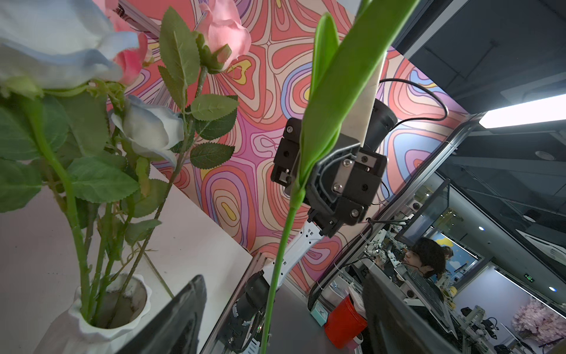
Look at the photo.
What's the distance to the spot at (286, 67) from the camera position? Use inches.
30.4in.
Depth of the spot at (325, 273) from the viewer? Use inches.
33.0in.
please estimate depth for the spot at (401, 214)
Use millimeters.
760mm.
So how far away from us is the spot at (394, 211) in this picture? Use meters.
0.756m.
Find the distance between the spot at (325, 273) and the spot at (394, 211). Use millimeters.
371mm.
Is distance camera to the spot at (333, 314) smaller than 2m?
Yes.
